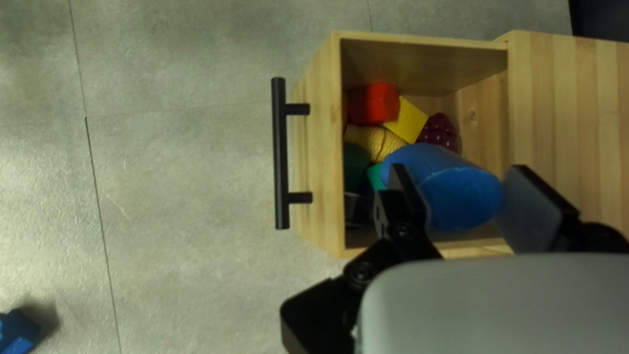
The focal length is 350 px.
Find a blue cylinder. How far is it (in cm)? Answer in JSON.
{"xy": [459, 188], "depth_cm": 14.8}
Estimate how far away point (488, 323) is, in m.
0.066
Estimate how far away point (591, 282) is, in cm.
7.4
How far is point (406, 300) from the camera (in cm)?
7.2
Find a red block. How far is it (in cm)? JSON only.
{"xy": [372, 100], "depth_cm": 34.2}
